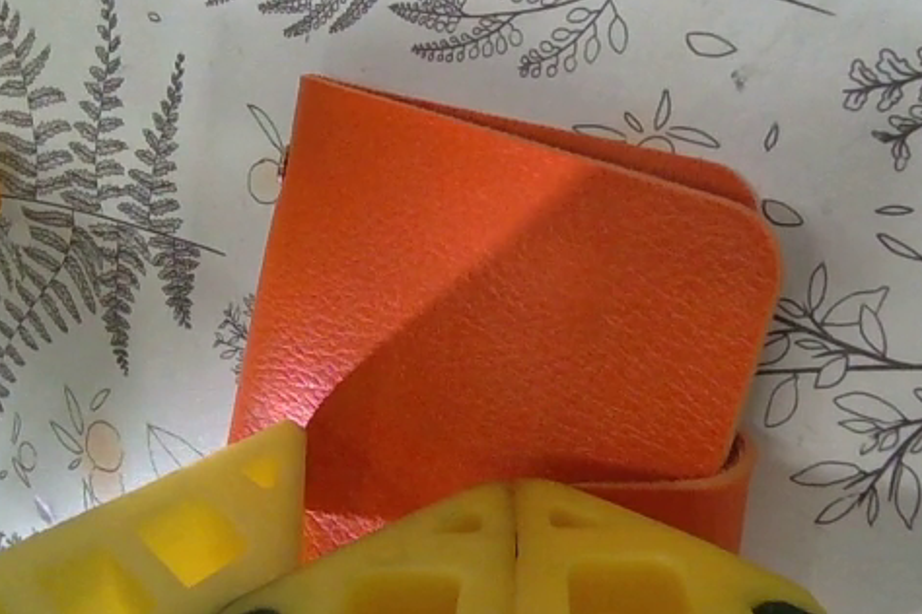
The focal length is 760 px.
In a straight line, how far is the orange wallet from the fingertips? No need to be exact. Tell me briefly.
3 centimetres.
